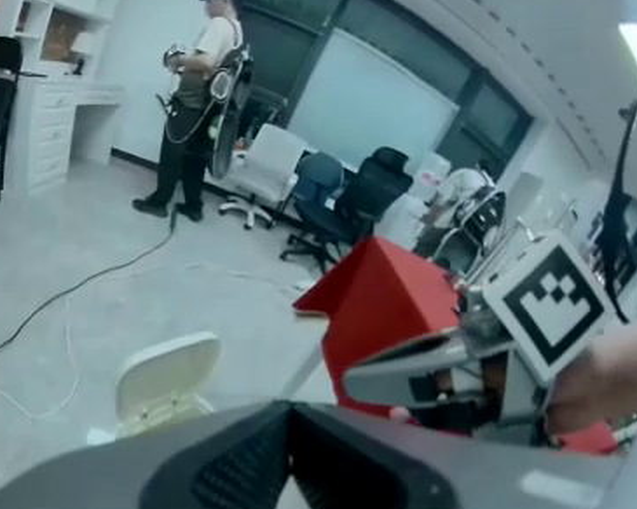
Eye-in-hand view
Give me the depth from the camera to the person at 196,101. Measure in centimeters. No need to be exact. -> Around 142 cm.
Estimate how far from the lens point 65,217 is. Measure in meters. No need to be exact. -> It's 1.16 m away.
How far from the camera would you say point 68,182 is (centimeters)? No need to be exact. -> Somewhere near 144 cm.
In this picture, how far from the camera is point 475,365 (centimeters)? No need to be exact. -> Roughly 16 cm from the viewpoint.
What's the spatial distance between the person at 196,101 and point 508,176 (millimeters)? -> 3568 mm or so.
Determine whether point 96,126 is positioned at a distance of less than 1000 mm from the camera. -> no
